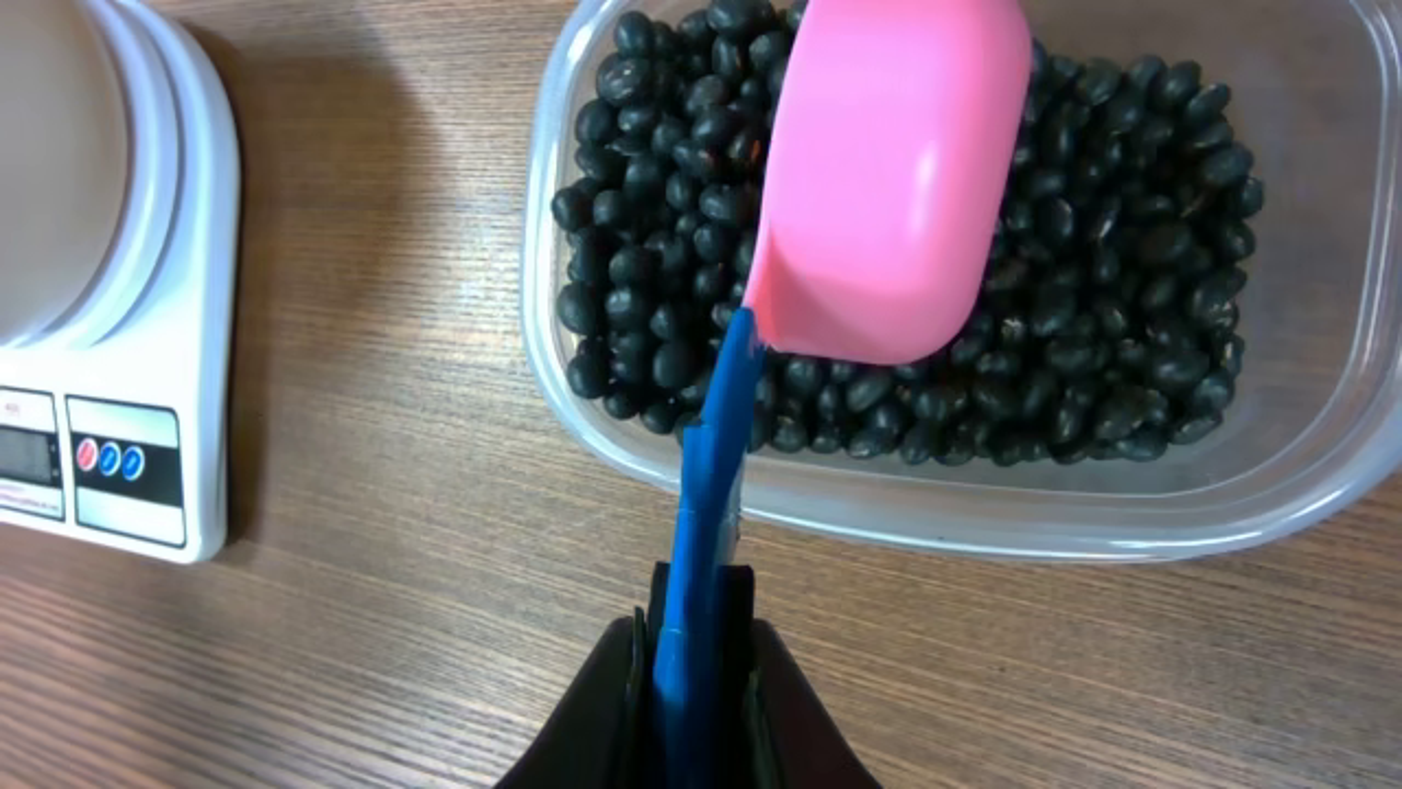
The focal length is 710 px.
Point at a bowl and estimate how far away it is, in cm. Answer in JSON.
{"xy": [1302, 450], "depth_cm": 11.3}
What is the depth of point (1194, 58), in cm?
17.0
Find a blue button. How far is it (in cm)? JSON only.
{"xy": [110, 459], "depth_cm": 27.9}
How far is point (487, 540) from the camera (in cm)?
24.4
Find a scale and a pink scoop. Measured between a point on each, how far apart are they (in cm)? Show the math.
Scale: pixel (115, 375), depth ~ 27.3 cm
Pink scoop: pixel (908, 77), depth ~ 11.5 cm
Difference across the image ~ 26.3 cm
Depth difference = 27.3 - 11.5 = 15.8 cm
Straight-line distance = sqrt(difference across the image**2 + depth difference**2) = sqrt(26.3**2 + 15.8**2) = 30.7 cm
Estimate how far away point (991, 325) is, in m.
0.16
